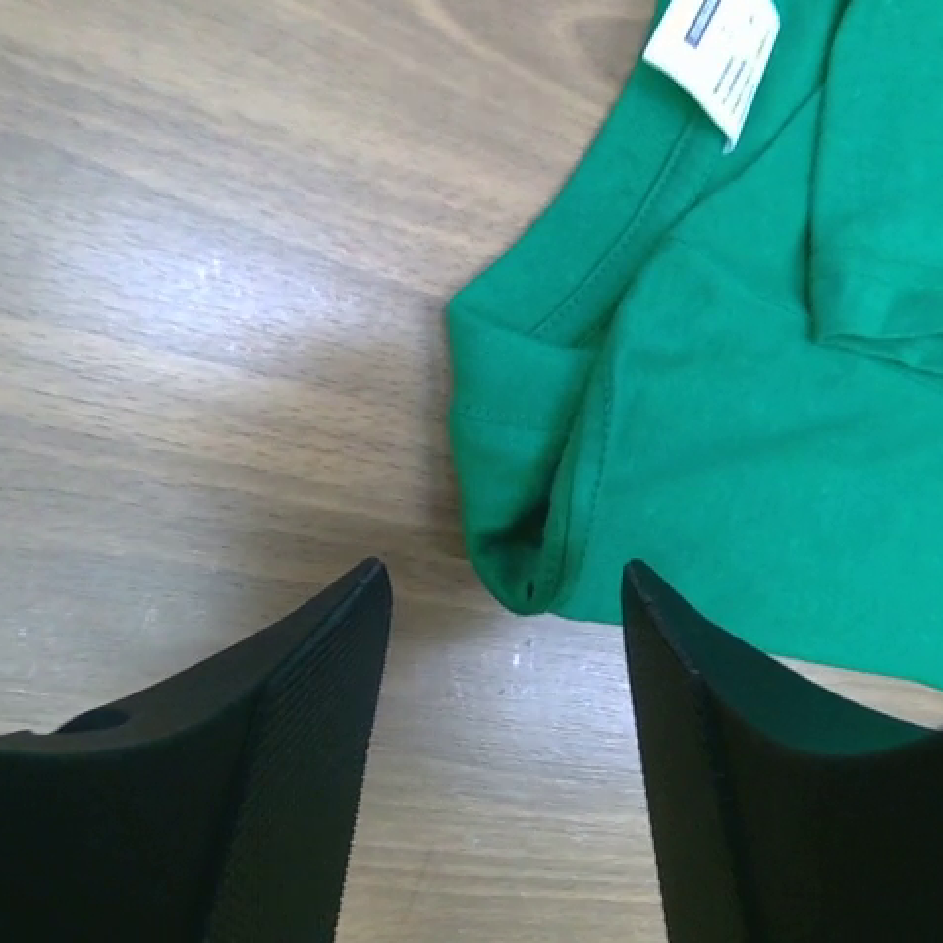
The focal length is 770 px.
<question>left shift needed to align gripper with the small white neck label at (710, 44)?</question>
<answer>no</answer>
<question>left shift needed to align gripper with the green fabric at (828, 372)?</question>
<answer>no</answer>
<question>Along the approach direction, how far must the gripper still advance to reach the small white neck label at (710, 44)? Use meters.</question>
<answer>0.101 meters</answer>
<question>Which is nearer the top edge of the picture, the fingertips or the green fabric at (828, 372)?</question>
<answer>the green fabric at (828, 372)</answer>
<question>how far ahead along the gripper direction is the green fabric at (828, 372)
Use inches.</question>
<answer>2.6 inches</answer>
